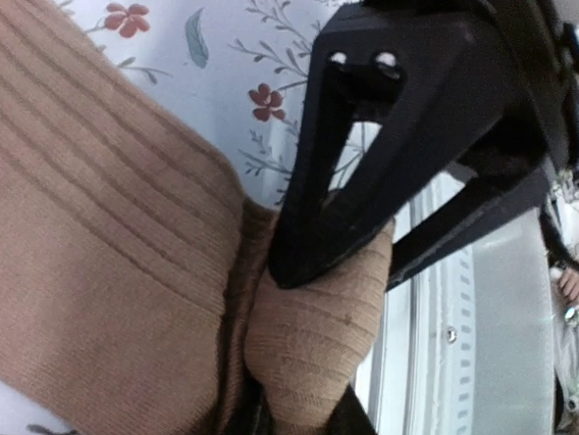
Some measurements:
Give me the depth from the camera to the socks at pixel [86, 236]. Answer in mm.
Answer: 72 mm.
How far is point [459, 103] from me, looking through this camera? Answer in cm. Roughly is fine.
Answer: 6 cm.
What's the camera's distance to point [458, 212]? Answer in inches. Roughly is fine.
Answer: 4 in.
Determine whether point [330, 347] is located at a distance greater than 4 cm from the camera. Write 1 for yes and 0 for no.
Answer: 1
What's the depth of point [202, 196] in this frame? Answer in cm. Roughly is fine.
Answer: 9 cm.
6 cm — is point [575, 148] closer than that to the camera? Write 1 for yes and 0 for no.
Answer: 0
